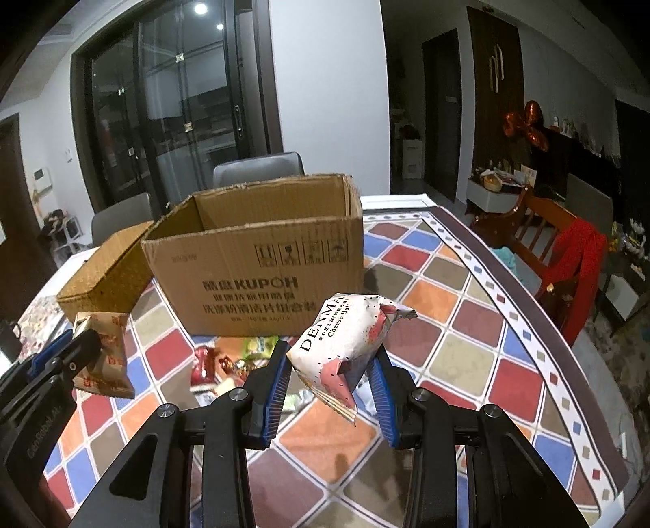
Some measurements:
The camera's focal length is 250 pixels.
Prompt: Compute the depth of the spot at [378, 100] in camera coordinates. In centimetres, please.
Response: About 108 centimetres.

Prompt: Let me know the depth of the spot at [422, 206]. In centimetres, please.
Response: The depth is 61 centimetres.

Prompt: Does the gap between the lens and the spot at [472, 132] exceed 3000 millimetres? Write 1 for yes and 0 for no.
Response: 0

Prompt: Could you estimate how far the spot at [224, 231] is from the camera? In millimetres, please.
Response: It's about 204 millimetres away.

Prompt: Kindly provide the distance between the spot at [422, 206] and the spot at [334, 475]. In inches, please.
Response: The distance is about 24 inches.

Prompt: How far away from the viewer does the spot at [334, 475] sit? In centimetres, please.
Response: The spot at [334, 475] sits about 17 centimetres away.

